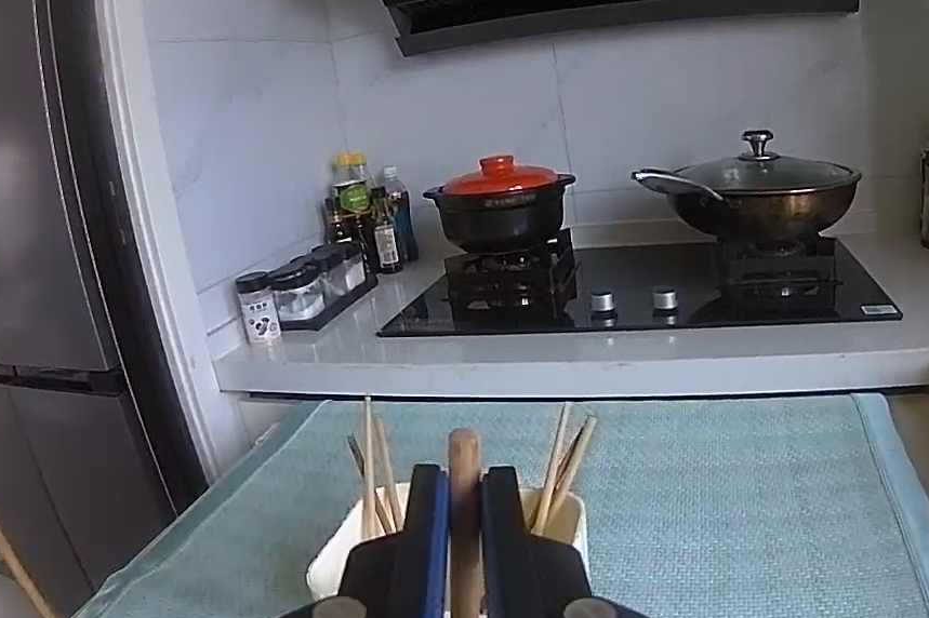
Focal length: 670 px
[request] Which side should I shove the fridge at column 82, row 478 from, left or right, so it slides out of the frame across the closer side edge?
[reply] right
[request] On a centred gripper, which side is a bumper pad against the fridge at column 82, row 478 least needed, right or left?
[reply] right
